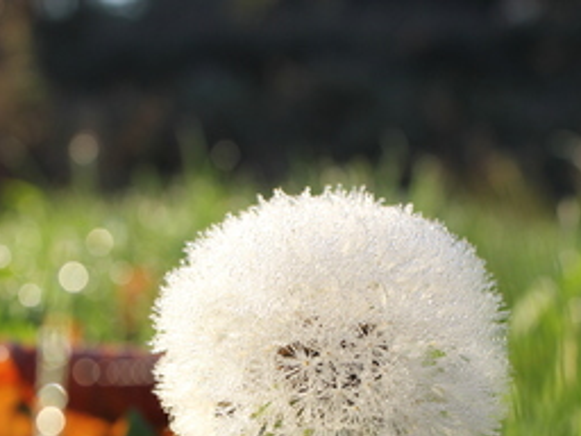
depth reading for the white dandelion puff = 7.3 inches
